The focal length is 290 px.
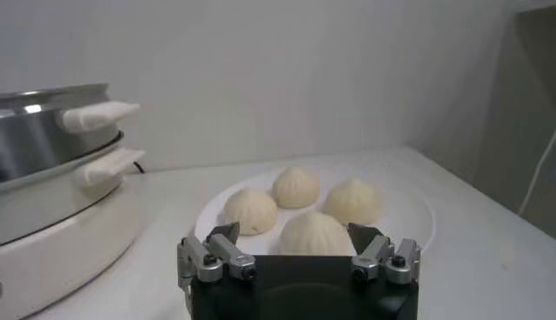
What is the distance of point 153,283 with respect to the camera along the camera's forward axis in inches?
13.18

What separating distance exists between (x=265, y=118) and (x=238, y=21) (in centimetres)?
21.3

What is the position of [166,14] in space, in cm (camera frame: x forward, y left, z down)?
(58.0, 23.6, -30.1)

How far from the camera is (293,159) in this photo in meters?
0.70

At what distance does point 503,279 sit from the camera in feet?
0.97

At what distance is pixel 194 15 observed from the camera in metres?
0.58

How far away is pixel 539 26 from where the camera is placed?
2.059 ft

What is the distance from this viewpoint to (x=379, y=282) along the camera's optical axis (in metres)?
0.14

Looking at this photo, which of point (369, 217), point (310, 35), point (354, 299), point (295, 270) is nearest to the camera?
point (354, 299)

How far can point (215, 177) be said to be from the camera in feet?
2.07

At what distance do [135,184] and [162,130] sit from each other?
0.451 ft

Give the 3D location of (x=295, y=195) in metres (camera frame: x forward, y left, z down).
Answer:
(0.452, -0.023, 0.054)

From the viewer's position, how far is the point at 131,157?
360mm

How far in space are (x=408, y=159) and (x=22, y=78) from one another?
2.858 ft

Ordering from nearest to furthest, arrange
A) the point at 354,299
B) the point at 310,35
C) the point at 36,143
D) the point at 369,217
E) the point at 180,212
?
1. the point at 354,299
2. the point at 36,143
3. the point at 369,217
4. the point at 180,212
5. the point at 310,35

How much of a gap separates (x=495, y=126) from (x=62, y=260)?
2.927ft

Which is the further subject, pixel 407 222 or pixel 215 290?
pixel 407 222

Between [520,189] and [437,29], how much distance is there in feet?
1.67

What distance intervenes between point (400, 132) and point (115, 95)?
2.205 feet

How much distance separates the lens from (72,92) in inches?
11.88

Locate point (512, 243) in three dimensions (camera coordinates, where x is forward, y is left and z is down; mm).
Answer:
(349, -287, 101)

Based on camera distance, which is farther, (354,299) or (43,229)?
(43,229)

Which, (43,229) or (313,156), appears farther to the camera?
(313,156)
